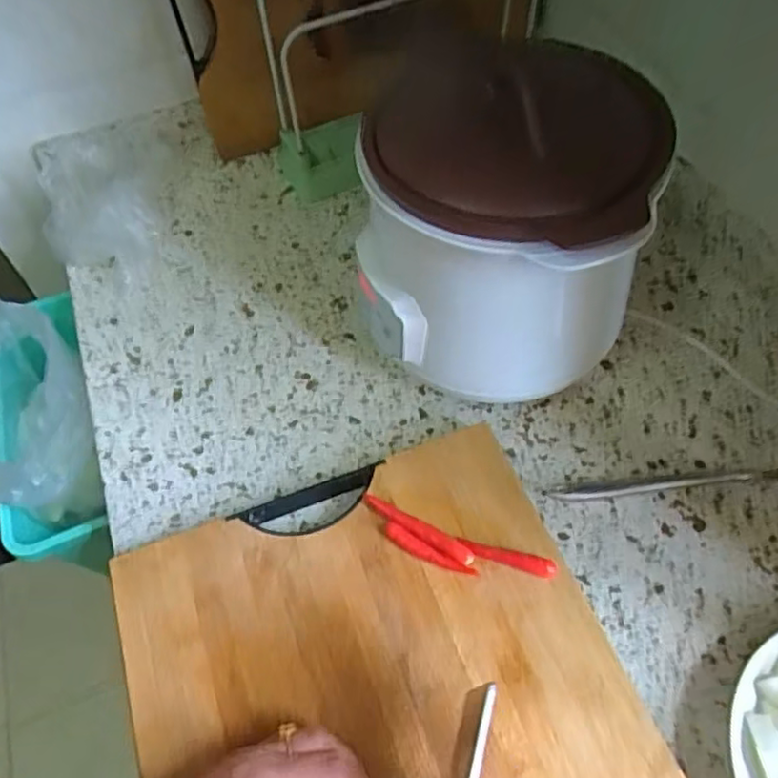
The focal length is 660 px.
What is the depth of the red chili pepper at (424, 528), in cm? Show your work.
Endpoints: (365, 496), (474, 561)
Actual span ≈ 8.8 cm
Span in pixels = sqrt((474 - 365)^2 + (561 - 496)^2) = 127 px
Depth = focal length * actual span / span in pixels = 660 * 8.8 / 127 = 45.7 cm
